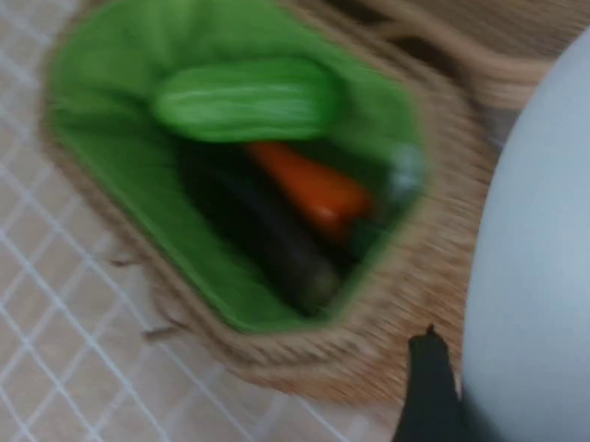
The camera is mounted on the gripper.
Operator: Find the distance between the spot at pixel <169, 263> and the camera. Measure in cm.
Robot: 35.8 centimetres.
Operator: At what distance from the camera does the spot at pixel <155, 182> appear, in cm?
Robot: 42.9 centimetres.
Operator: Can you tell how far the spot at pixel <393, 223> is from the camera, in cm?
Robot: 38.6 centimetres.
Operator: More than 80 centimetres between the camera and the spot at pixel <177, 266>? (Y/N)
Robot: N.
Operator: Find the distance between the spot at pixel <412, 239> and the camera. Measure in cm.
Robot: 30.9 centimetres.
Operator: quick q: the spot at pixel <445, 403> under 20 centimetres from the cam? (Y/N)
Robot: Y.
